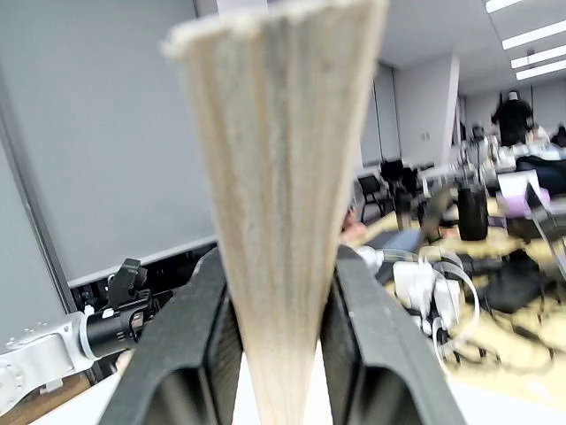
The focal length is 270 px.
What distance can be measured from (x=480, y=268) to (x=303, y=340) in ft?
2.58

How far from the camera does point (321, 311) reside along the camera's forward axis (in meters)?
0.07

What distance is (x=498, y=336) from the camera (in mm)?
489

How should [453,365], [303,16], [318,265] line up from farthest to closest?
[453,365]
[318,265]
[303,16]

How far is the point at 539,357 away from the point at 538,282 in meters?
0.24

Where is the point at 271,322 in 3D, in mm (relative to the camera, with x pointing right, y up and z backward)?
(-3, -24, -68)

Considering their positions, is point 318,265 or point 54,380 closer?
point 318,265

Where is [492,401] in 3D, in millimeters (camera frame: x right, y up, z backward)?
(289, -239, -366)

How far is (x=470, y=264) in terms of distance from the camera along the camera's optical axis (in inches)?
28.08

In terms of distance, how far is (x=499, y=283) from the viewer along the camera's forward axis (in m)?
0.62

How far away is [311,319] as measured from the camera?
69mm

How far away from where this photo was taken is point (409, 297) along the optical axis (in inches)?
23.14

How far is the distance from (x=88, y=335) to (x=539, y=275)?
88.0cm

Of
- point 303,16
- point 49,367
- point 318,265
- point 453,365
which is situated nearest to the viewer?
point 303,16

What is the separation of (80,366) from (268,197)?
1.312 ft

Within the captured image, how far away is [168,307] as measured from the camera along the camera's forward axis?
2.43 inches

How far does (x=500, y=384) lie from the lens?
0.40 meters

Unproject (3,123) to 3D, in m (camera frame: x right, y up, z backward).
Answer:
(-1.169, 0.436, -1.097)

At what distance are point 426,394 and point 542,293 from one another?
755 millimetres

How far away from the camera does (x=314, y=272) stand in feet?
0.20

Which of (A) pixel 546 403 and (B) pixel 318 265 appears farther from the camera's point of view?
(A) pixel 546 403

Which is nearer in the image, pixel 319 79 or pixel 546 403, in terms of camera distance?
pixel 319 79

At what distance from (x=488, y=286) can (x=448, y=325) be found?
0.20 m
